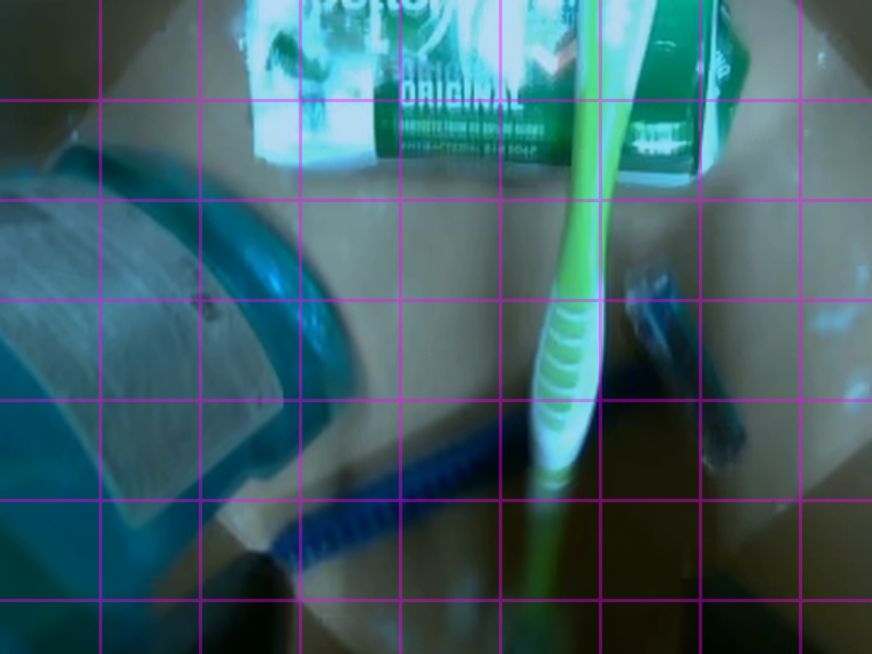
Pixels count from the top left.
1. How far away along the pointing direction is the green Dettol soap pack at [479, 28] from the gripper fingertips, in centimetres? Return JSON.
{"value_cm": 8.1}
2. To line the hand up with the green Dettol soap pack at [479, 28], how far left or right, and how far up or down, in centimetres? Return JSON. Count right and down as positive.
{"right_cm": 0.1, "down_cm": -5.6}
